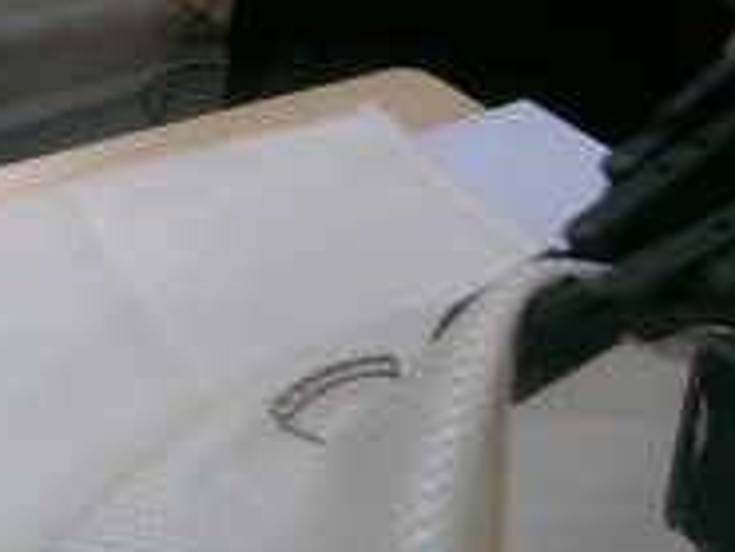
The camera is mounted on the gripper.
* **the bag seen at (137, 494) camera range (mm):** 240
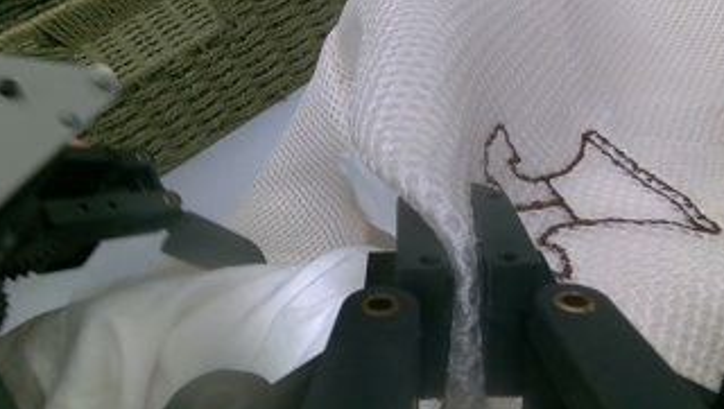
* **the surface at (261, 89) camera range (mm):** 349
